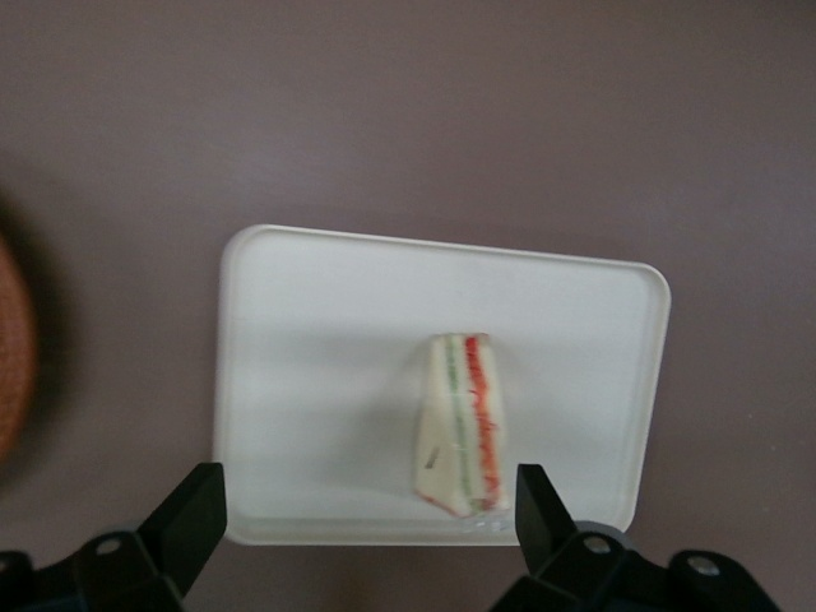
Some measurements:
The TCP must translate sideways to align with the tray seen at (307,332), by 7.1cm to the left.
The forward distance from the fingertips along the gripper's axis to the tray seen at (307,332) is 24.4cm.
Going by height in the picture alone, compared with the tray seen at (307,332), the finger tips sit lower.
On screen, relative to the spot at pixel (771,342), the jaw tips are lower.
